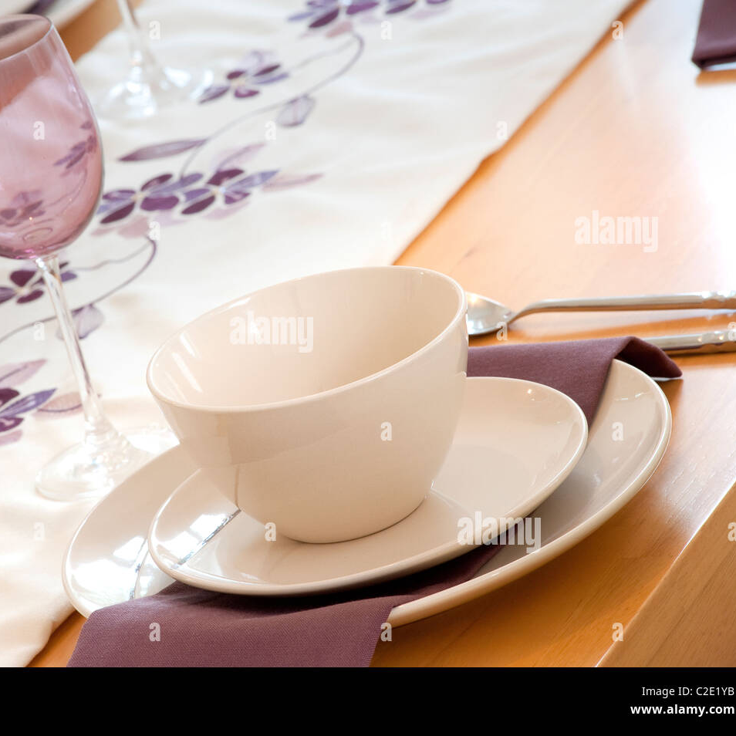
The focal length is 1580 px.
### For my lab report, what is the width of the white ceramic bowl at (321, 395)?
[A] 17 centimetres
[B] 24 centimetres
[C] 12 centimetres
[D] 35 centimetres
[C]

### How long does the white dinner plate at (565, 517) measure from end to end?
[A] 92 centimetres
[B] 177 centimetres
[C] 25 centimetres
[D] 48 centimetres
[C]

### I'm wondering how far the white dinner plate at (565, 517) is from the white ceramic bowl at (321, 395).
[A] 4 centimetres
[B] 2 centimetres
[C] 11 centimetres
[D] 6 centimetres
[C]

